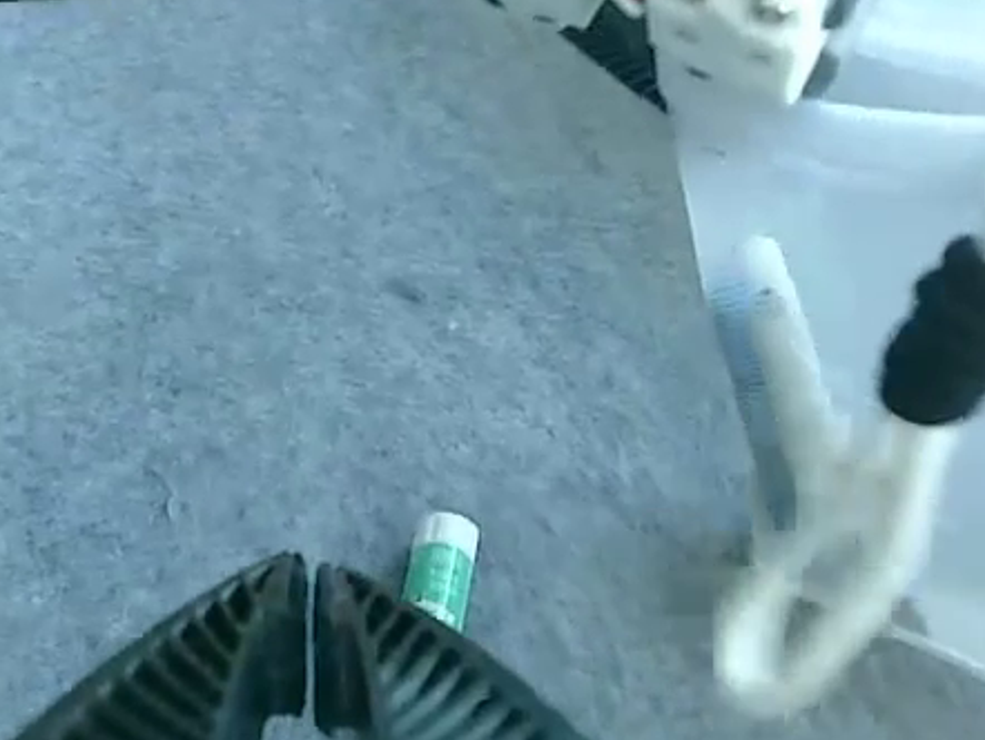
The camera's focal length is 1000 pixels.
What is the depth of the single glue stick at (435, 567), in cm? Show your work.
Actual size ≈ 2.0 cm
Edge pixels: (406, 561), (473, 576)
Size in the image = √((473 - 406)² + (576 - 561)²) = 69 px
Depth = focal length × actual size / size in the image = 1000 × 2.0 / 69 = 29.0 cm
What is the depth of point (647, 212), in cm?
44.7
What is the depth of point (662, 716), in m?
0.28
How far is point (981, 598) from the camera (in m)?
0.32
